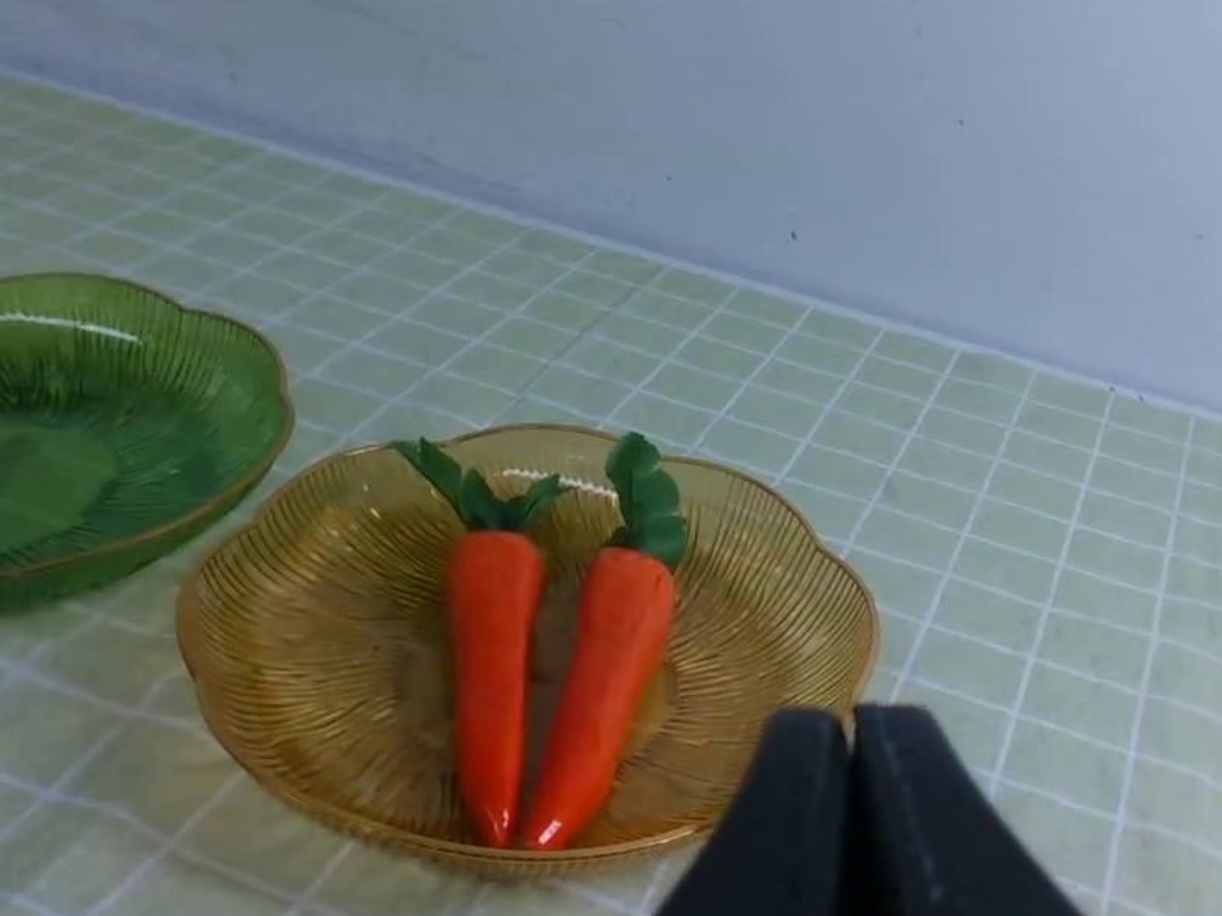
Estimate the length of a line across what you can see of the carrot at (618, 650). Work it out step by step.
Actual size: about 3.3 cm
Endpoints: (575, 640), (661, 660)
Apparent size = sqrt((661 - 575)^2 + (660 - 640)^2) = 88 px
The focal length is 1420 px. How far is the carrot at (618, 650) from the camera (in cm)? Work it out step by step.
Distance from the camera = focal length * actual size / apparent size = 1420 * 3.3 / 88 = 53.2 cm
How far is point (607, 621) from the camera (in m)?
0.535
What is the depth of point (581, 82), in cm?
88.8
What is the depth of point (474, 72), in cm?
90.9
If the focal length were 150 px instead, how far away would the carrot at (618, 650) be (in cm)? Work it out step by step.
Distance from the camera = focal length * actual size / apparent size = 150 * 3.3 / 88 = 5.6 cm
